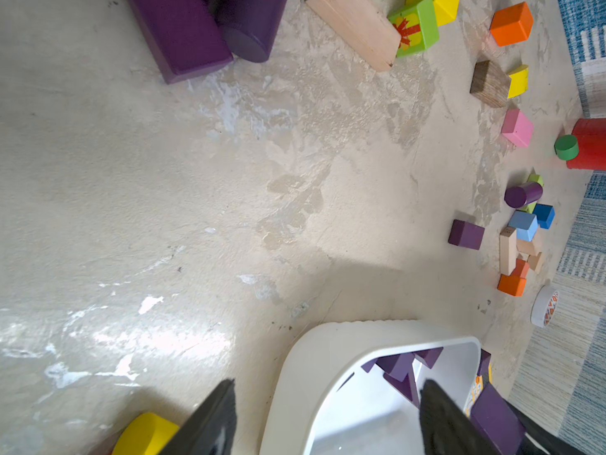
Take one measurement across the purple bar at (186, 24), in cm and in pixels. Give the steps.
Real size ≈ 3.0 cm
Edge pixels: (147, 43), (210, 14)
Apparent size = √((210 - 147)² + (43 - 14)²) = 69 px
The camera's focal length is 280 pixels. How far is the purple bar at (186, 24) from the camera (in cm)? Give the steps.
Distance from the camera = focal length · real size / apparent size = 280 · 3.0 / 69 = 12.2 cm
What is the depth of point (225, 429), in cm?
8.5
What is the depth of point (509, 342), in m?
0.59
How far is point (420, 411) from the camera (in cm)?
9.5
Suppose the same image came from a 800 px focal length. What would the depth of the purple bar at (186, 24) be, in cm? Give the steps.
Distance from the camera = focal length · real size / apparent size = 800 · 3.0 / 69 = 34.8 cm
